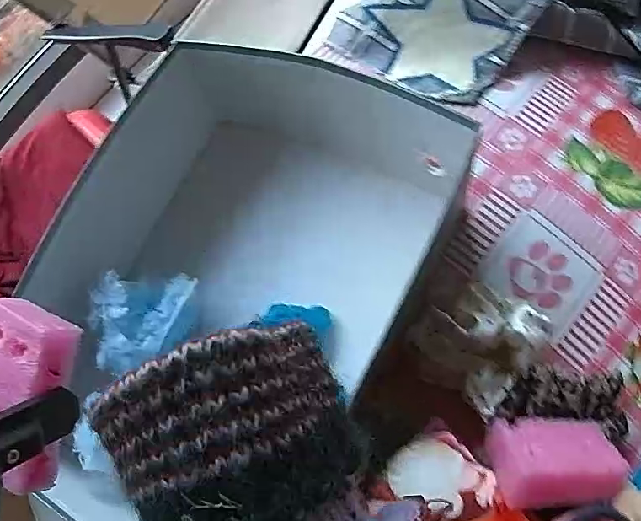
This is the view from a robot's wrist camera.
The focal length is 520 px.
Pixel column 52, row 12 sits 72 centimeters from the camera.
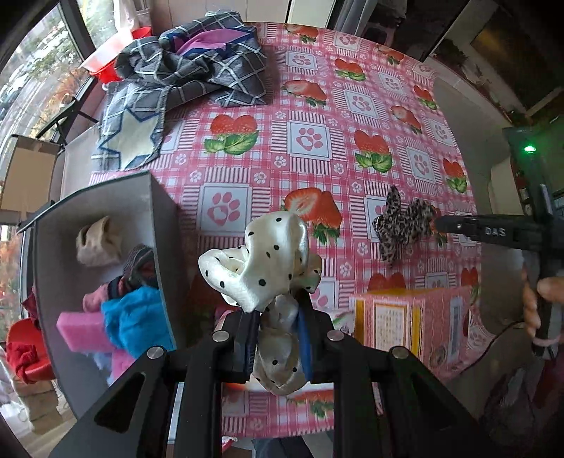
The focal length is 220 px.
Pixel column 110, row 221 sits 23 centimeters from the camera.
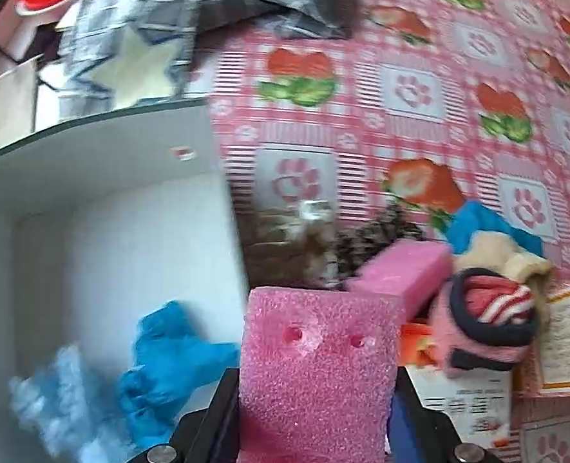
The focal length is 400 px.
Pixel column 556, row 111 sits 42 centimeters from the camera.
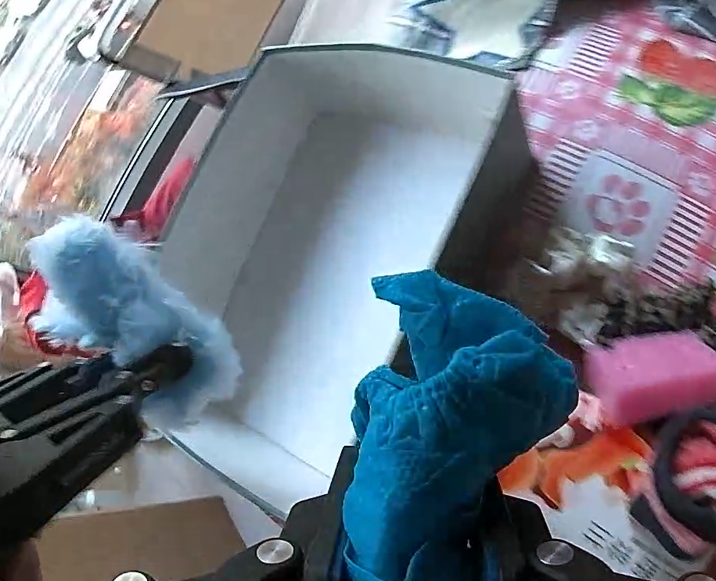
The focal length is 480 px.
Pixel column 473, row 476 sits 8 centimeters from the camera.
